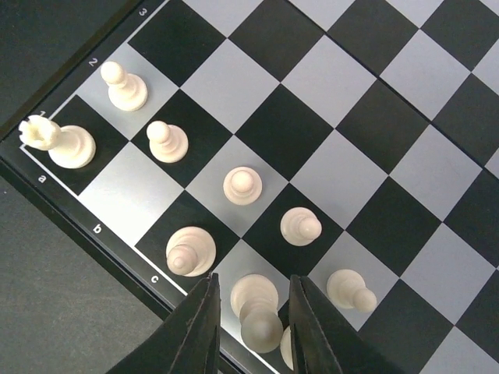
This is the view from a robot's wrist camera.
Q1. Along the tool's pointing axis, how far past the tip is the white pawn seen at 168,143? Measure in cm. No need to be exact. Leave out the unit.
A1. 4

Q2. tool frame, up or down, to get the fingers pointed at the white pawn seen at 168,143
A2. up

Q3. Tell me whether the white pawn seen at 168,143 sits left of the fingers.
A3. yes

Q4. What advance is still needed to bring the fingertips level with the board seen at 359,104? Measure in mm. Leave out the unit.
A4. 68

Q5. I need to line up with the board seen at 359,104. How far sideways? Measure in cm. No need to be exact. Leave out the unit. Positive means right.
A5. 5

